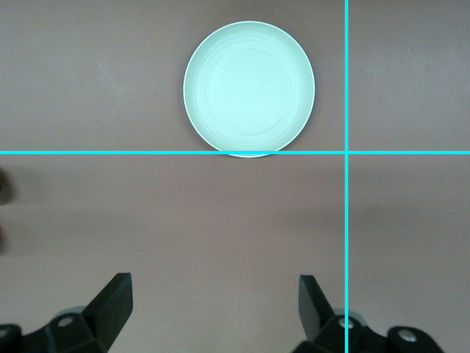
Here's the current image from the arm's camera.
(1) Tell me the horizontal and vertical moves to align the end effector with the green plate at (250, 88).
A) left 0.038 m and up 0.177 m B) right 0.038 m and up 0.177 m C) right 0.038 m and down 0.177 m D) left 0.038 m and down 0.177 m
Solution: B) right 0.038 m and up 0.177 m
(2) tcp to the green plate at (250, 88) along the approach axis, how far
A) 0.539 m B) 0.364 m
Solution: B) 0.364 m
